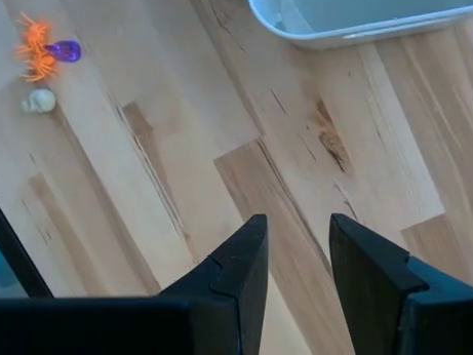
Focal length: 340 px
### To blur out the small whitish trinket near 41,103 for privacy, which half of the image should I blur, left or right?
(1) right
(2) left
(2) left

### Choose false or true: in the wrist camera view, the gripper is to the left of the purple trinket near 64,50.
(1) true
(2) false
(2) false

